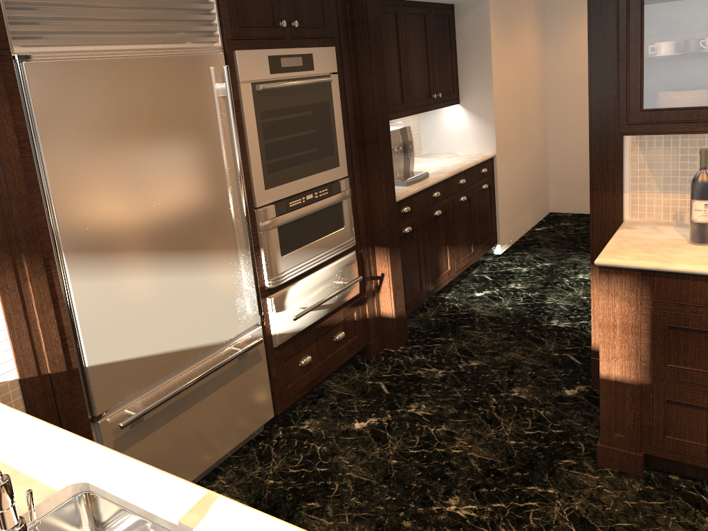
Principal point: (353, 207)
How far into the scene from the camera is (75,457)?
1.39m

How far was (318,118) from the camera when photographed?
3.16 metres

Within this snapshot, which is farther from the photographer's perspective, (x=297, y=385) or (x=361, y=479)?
(x=297, y=385)

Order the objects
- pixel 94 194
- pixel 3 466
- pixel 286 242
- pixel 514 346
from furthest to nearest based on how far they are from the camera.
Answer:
pixel 514 346 → pixel 286 242 → pixel 94 194 → pixel 3 466

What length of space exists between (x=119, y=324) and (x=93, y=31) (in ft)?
3.42

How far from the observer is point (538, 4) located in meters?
6.01

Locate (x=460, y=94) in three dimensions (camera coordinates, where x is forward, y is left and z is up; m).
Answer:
(5.27, -0.92, 0.98)

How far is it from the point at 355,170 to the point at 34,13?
6.19 ft

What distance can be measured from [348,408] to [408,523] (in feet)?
2.90

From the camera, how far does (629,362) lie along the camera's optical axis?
2395 millimetres

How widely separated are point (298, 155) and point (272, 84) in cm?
40

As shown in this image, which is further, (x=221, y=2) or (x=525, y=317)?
(x=525, y=317)

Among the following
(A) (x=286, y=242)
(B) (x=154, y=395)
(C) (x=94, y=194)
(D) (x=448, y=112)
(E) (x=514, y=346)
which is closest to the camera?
(C) (x=94, y=194)

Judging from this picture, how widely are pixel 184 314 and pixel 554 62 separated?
506cm

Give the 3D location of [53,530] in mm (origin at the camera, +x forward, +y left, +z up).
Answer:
(1269, 625, -671)

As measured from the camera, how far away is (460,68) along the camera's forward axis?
521cm

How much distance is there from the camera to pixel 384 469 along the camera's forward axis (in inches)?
105

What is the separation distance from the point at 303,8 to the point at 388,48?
1.31m

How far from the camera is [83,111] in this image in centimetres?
207

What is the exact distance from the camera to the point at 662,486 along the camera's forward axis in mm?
2398

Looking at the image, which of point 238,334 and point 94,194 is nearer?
point 94,194

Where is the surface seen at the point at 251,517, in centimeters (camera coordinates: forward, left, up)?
(114, 19, -58)

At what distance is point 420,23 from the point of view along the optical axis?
4.63 meters
